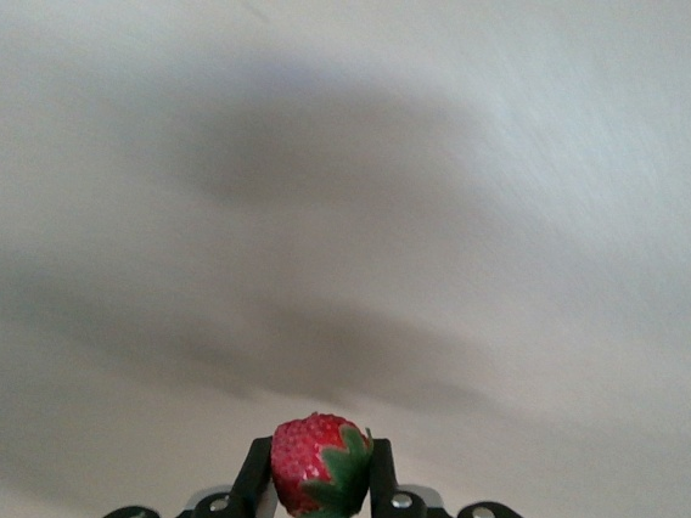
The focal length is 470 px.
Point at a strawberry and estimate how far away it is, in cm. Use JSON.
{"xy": [321, 452], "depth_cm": 12.9}
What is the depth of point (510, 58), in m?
0.152
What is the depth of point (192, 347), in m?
0.201
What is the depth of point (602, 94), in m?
0.152
